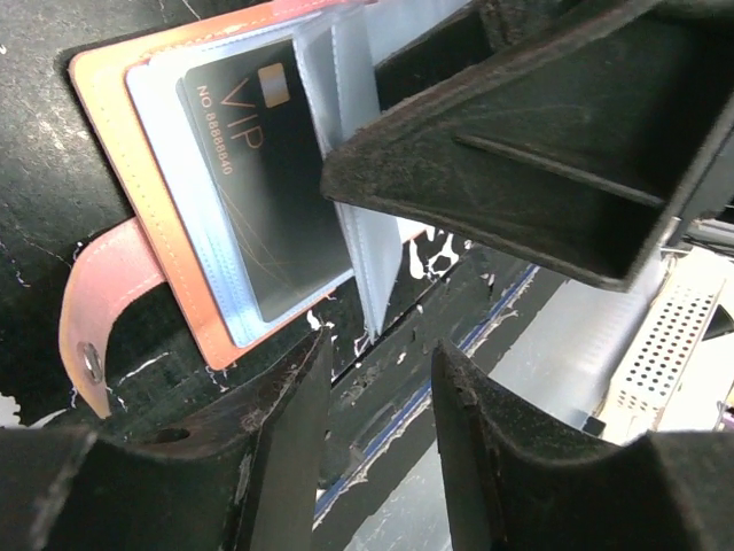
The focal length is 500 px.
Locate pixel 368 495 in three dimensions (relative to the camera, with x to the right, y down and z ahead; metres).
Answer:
(0.001, 0.131, 0.294)

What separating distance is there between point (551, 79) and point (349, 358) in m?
0.160

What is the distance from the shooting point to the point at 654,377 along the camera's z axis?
71.1 centimetres

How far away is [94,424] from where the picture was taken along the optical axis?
15.0cm

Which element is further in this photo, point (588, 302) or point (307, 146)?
point (588, 302)

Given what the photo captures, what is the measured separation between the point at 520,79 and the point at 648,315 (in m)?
0.799

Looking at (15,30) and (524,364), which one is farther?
(524,364)

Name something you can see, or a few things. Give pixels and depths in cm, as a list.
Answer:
- black card (252, 195): 15.5 cm

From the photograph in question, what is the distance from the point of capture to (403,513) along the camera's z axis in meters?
0.341

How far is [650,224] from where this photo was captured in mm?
109

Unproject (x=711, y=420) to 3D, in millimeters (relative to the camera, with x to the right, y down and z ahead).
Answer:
(1751, 737, 2418)

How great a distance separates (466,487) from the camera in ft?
0.264

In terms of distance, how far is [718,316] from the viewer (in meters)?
0.769

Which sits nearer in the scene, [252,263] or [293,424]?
[293,424]

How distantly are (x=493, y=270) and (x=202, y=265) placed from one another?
21.4cm

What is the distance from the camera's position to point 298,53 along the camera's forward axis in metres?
0.148

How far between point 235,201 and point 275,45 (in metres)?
0.046

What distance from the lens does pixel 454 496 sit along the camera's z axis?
0.094m
